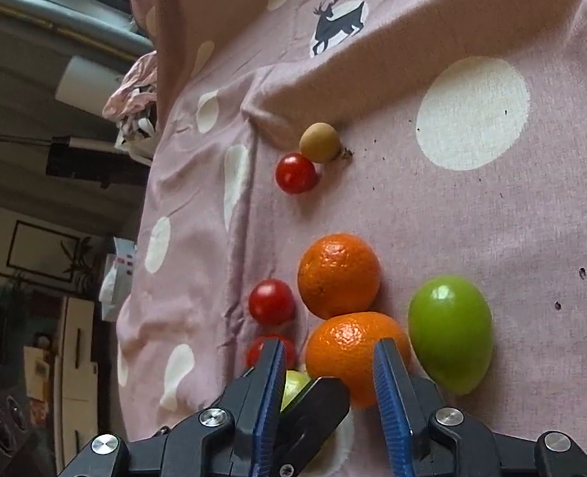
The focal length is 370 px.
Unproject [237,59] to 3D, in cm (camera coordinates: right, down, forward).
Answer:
(-7.3, -22.3, 41.6)

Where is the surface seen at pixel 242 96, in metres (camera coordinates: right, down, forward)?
(-0.052, -0.138, 0.337)

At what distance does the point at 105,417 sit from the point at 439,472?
7.336ft

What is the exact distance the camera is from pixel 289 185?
0.239m

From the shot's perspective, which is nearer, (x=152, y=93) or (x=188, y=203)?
(x=188, y=203)

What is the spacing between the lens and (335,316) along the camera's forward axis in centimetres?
16.7

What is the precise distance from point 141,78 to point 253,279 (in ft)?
2.047

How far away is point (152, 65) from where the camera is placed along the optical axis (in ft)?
2.174

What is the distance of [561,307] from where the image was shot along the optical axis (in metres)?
0.107

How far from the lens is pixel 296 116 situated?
25.5 cm

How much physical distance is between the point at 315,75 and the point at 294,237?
111 mm

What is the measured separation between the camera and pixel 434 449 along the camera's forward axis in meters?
0.066

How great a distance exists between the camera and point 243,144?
0.269 metres

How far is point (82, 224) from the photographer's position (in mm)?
2045

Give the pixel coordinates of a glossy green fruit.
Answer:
(451,332)

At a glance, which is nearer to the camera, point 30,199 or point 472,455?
point 472,455

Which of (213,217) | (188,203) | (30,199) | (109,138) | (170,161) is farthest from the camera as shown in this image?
(30,199)

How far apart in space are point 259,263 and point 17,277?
2262mm
